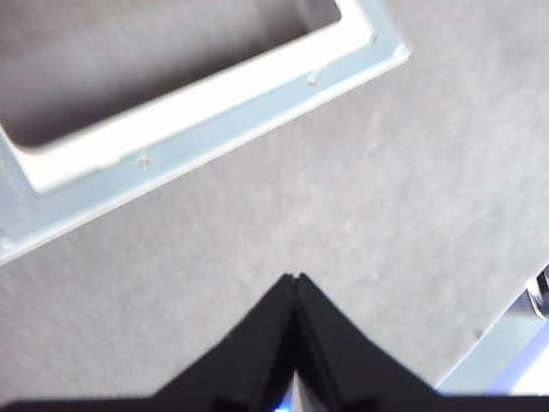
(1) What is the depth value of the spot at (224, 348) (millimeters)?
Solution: That's 95 mm.
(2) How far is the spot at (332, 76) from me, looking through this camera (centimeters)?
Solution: About 34.2 cm from the camera.
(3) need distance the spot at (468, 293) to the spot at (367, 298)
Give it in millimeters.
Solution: My estimate is 99 mm.
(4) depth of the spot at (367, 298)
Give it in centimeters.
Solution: The camera is 39.6 cm from the spot at (367, 298).
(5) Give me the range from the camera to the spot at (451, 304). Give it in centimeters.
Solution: 43.0 cm or so.
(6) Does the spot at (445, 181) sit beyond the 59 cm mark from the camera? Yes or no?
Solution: No.
